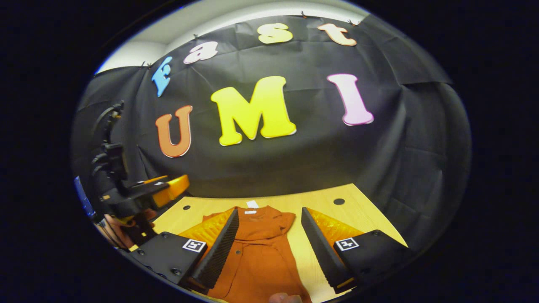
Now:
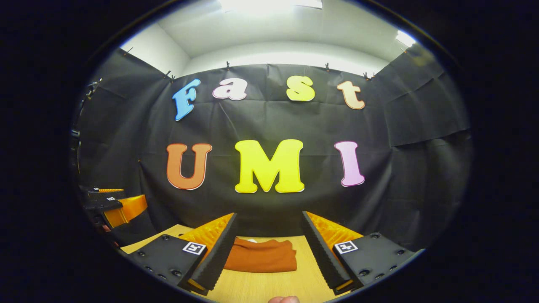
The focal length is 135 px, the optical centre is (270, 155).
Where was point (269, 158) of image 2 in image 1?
[248, 100]
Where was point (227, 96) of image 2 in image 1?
[197, 58]
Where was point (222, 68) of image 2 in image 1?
[191, 40]
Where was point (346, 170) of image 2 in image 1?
[347, 105]
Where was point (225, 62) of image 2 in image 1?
[193, 35]
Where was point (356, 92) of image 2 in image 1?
[342, 32]
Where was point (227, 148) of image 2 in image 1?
[205, 103]
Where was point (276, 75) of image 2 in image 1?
[246, 29]
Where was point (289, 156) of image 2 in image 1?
[271, 94]
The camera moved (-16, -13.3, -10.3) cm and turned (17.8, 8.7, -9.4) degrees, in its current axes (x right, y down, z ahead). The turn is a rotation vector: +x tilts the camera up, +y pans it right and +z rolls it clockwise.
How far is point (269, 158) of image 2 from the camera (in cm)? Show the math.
In image 1: (248, 100)
Lens distortion: too large to triangulate
Depth by eye ≈ 74.6 cm
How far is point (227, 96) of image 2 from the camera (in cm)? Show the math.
In image 1: (197, 58)
Lens distortion: too large to triangulate
Depth by eye ≈ 77.2 cm
